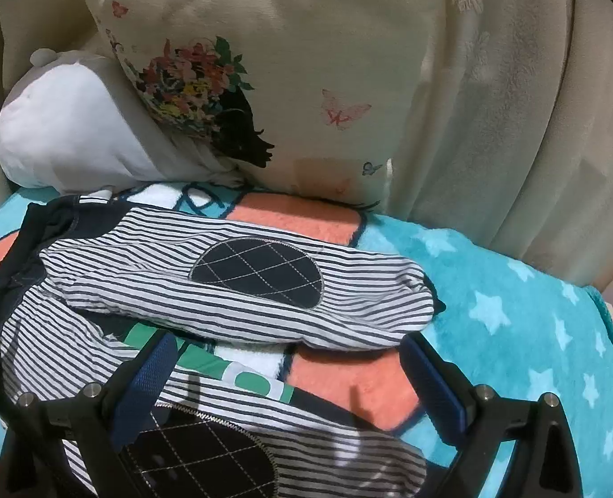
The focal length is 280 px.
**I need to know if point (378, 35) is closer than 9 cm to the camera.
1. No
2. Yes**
1.

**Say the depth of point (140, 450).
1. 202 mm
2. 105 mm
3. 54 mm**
2.

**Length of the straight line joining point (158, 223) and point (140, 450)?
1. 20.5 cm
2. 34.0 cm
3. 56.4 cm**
1.

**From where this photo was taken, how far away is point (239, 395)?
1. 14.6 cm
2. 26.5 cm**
1.

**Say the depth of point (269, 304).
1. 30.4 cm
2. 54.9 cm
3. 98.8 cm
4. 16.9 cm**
4.

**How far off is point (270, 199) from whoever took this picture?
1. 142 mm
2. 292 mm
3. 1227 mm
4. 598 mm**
2.

